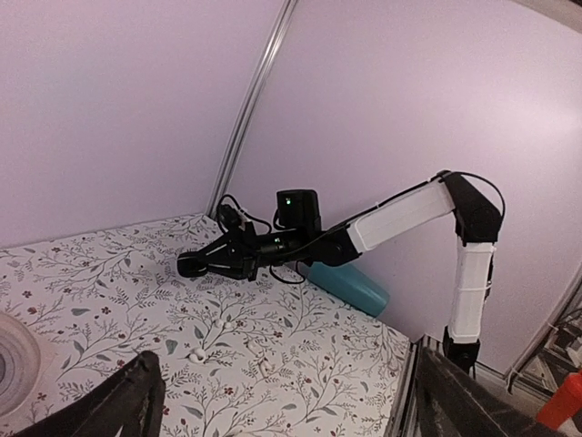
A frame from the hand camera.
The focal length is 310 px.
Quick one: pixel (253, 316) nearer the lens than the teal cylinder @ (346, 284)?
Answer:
Yep.
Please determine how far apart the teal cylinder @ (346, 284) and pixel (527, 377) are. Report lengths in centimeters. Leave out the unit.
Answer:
67
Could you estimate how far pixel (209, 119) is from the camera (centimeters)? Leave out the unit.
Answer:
79
